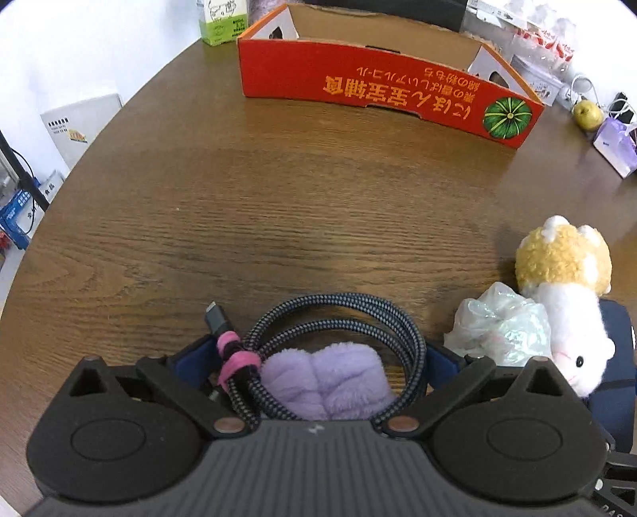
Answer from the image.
depth of the spot at column 167, row 115	26.4cm.
far object the spot at column 518, row 158 vs the spot at column 312, row 339	The spot at column 518, row 158.
distant one of the spot at column 353, row 264, the spot at column 484, row 105	The spot at column 484, row 105.
the spot at column 484, row 39 vs the spot at column 479, row 279 nearer	The spot at column 479, row 279.
estimated 3D distance, the spot at column 353, row 264 to the spot at column 484, row 105	22.9cm.
the spot at column 484, row 39 to the spot at column 167, row 115 straight line	53.7cm.
